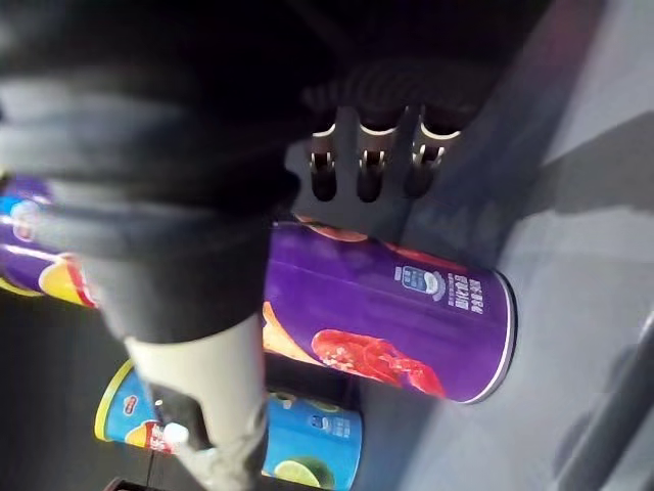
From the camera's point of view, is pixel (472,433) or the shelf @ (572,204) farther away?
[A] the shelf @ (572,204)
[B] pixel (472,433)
[B] pixel (472,433)

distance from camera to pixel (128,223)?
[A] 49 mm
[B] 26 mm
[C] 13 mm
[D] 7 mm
[A] 49 mm

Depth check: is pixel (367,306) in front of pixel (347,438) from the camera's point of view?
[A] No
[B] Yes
[B] Yes

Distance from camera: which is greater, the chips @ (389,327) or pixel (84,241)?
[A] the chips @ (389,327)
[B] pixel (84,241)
[A] the chips @ (389,327)

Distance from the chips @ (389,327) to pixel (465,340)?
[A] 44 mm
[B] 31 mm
[B] 31 mm

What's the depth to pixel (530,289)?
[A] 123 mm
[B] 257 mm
[A] 123 mm

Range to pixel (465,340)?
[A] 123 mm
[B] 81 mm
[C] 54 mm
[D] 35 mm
[A] 123 mm

